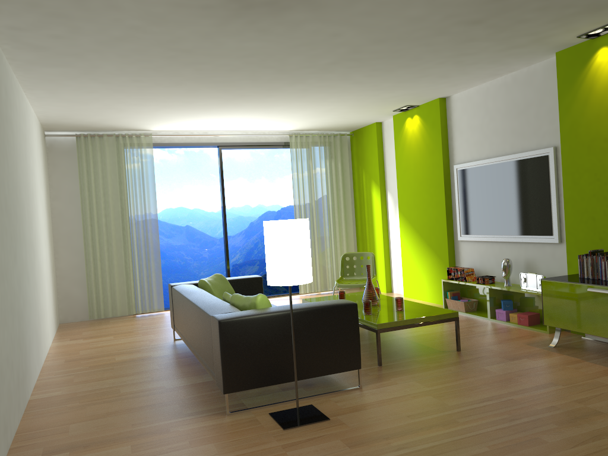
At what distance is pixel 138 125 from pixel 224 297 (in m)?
3.73

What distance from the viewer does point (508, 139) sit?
568cm

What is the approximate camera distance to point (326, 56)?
4571 millimetres

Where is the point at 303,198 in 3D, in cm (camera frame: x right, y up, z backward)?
(0, 48, -844)

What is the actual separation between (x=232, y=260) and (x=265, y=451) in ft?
38.3

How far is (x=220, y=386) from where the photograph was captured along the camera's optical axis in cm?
347

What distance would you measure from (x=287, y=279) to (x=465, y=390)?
150cm

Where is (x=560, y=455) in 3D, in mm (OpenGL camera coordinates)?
(1264, -1120, -2597)

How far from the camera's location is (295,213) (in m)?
8.44

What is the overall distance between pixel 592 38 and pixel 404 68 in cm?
163

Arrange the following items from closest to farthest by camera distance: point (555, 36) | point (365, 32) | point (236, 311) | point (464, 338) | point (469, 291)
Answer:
point (236, 311) → point (365, 32) → point (555, 36) → point (464, 338) → point (469, 291)

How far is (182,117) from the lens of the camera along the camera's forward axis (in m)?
6.81

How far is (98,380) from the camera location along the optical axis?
4.39 m

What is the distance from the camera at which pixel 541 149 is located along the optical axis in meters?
5.24

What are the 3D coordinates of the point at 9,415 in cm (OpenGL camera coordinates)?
(-179, -114, -320)

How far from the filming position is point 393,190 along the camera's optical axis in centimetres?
792

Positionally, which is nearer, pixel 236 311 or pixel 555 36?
pixel 236 311

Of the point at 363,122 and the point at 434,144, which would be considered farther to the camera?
the point at 363,122

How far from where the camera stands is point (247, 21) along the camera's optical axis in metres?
3.65

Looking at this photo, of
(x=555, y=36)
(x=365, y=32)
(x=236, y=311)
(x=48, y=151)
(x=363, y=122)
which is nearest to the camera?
(x=236, y=311)

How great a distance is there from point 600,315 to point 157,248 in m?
5.67

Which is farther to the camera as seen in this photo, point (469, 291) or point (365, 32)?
point (469, 291)

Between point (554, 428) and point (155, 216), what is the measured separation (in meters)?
6.02
